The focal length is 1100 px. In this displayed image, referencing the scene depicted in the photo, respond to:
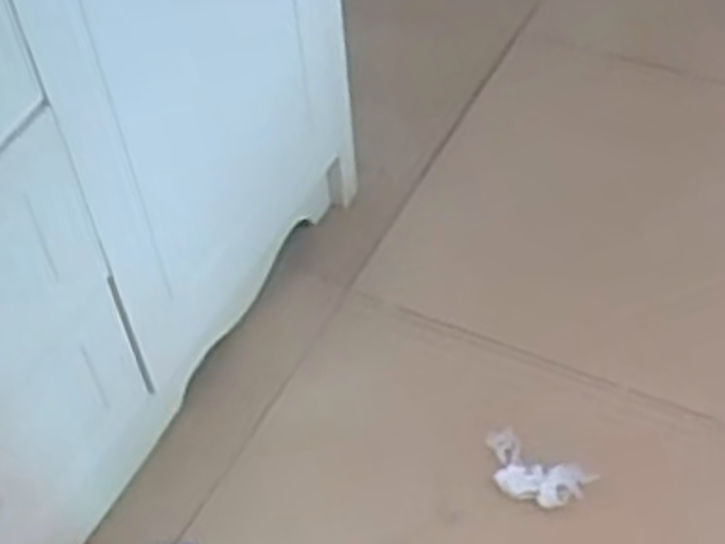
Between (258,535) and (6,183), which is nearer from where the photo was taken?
(6,183)

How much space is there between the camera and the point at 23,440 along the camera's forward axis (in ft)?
3.498

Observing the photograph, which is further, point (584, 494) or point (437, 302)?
point (437, 302)

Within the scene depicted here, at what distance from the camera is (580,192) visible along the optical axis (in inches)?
64.40

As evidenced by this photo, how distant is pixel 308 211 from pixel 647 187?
1.706ft

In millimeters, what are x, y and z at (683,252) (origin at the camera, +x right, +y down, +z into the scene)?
(478, -29, 1679)

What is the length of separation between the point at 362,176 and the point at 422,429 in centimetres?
40.4

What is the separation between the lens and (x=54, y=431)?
110.4 centimetres

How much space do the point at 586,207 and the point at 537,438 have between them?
17.68 inches

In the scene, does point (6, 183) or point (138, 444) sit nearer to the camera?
point (6, 183)

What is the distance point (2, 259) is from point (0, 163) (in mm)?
98

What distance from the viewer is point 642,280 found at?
165.2 cm

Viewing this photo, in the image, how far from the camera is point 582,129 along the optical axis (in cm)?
164.0

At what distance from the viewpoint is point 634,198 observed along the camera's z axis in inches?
65.64

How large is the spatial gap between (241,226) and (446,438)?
0.397m

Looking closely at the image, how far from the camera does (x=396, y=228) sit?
1546 mm

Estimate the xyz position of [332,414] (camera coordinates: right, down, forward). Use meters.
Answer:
(-0.036, 0.172, 1.329)

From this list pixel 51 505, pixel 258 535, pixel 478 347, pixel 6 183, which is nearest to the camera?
pixel 6 183

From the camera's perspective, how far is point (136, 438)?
1.234 meters

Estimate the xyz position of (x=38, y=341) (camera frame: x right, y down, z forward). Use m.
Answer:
(-0.313, 0.067, 1.045)

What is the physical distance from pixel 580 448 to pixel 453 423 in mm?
149

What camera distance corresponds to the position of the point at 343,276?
1.471m

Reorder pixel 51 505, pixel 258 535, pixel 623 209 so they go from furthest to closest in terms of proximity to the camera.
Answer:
1. pixel 623 209
2. pixel 258 535
3. pixel 51 505
